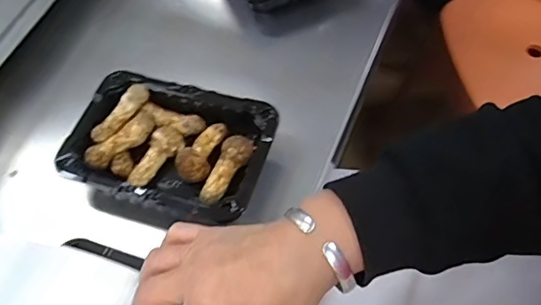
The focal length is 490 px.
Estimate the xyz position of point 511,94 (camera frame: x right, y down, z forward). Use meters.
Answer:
(0.378, -0.091, 0.775)

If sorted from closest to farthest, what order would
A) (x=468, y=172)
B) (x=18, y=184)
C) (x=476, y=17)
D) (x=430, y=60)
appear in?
(x=468, y=172) → (x=18, y=184) → (x=476, y=17) → (x=430, y=60)

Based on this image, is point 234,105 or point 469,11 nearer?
point 234,105

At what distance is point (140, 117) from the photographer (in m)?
0.484

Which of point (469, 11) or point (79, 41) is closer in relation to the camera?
point (79, 41)

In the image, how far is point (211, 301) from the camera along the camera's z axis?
288 millimetres

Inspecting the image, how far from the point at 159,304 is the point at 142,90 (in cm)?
23.1

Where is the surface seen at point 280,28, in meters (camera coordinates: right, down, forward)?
(0.012, -0.146, 0.585)

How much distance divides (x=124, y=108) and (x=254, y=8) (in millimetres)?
198

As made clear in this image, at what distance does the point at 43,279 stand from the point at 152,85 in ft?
0.674

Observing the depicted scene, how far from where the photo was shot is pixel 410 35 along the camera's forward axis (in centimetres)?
113.8

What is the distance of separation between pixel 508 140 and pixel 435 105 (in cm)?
94.2

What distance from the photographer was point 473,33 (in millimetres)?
786

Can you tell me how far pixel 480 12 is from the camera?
798mm

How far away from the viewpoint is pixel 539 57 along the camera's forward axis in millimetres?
763

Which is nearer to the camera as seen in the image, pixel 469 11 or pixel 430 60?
pixel 469 11

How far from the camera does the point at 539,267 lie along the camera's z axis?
36.3 centimetres

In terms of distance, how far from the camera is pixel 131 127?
476mm

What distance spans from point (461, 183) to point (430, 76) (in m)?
0.931

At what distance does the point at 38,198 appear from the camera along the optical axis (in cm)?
48.3

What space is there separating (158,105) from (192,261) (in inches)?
8.84

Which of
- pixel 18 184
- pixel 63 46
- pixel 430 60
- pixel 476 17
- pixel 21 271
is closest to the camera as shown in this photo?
pixel 21 271

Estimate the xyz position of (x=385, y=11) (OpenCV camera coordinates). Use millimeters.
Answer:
(140, -173, 603)
